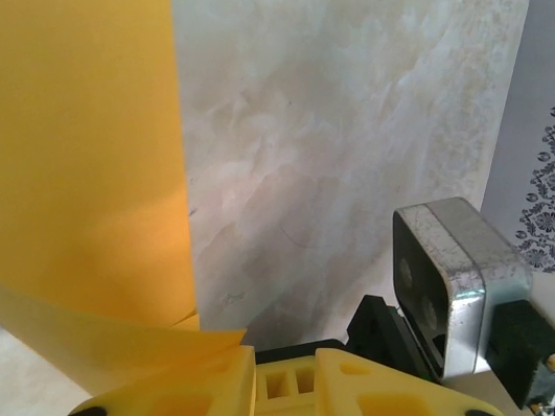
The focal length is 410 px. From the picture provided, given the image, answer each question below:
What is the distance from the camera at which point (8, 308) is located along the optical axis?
0.083 metres

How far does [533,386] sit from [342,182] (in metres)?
0.124

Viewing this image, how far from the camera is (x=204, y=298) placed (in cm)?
14.3

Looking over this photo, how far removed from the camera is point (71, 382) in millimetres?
109

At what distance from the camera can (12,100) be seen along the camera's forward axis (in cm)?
7.4

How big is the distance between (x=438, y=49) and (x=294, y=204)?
15.6cm

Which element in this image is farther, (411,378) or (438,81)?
(438,81)

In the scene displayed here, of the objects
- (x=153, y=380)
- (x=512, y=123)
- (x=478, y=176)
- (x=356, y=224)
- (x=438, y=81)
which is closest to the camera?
(x=153, y=380)

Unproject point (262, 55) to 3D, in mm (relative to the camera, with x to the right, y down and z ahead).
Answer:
(-5, -49, 133)

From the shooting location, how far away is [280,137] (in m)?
0.152

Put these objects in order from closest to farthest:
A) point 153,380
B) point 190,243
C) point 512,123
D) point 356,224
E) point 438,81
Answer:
point 153,380, point 190,243, point 356,224, point 438,81, point 512,123

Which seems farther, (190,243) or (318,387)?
(190,243)

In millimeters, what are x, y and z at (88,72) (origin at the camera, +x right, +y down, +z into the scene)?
(-38, -27, 84)

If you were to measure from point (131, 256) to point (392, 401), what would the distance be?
0.069 metres

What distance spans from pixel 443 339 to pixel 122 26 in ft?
0.336

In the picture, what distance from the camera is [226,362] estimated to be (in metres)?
0.081

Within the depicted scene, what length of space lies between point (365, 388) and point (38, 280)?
0.069 m

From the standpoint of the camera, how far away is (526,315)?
3.50 inches

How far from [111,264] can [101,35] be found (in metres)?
0.051

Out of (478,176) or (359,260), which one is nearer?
(359,260)

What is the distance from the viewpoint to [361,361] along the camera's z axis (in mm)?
81

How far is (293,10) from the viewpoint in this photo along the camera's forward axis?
13.9cm

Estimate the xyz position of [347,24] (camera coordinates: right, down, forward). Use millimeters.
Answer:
(28, -74, 166)
